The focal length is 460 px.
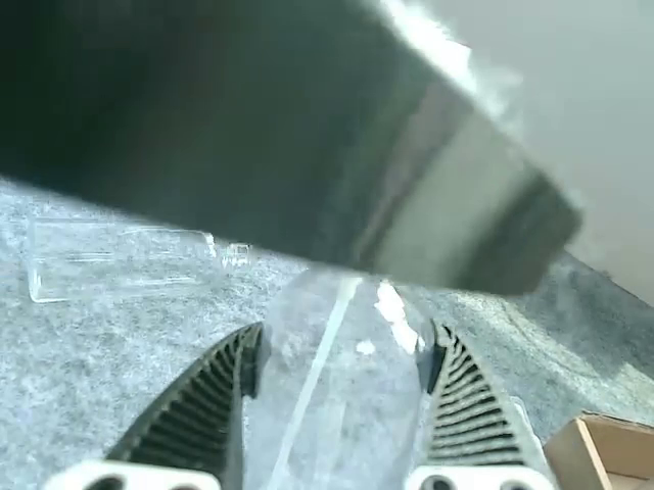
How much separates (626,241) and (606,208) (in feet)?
0.110

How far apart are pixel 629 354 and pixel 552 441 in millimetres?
157

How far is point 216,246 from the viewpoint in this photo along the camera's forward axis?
298 mm

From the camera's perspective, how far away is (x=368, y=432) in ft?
0.326

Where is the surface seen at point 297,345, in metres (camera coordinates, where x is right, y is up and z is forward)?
(-0.009, -0.023, 0.106)

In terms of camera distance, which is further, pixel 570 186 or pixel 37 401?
pixel 570 186

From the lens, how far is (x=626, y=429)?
0.234m

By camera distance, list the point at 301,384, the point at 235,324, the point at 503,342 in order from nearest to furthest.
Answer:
the point at 301,384 → the point at 235,324 → the point at 503,342

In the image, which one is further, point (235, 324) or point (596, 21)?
point (596, 21)

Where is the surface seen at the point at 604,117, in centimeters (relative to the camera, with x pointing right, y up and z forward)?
(22.2, 10.7, 38.6)

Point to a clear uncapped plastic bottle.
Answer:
(118, 261)

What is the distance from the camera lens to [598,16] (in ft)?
1.201

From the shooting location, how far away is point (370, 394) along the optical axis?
10.0cm

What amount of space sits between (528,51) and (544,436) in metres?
0.315

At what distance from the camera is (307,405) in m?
0.102

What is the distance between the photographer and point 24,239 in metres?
0.256

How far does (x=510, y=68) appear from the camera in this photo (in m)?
0.417

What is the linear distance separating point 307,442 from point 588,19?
1.337 ft
